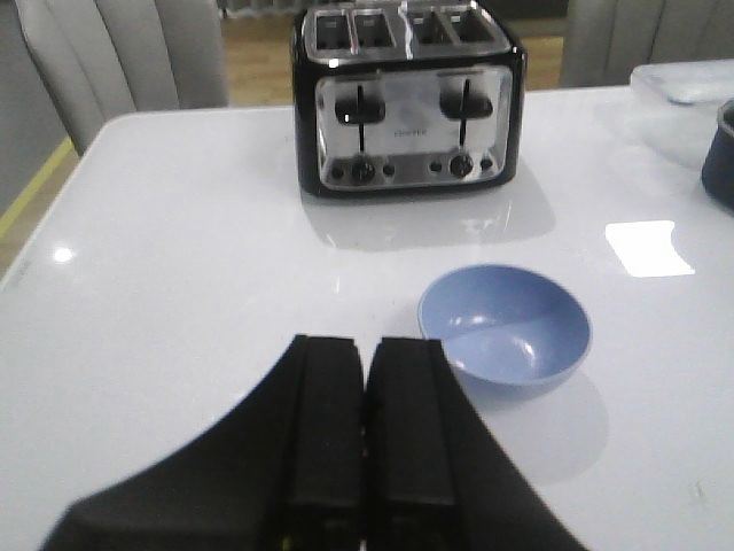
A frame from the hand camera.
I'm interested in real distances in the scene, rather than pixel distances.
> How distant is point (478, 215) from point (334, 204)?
17.2 centimeters
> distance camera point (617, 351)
48.8 centimeters
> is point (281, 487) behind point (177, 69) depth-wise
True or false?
false
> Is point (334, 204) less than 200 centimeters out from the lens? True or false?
true
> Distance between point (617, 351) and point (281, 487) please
47.7 centimeters
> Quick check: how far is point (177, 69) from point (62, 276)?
110.0 centimeters
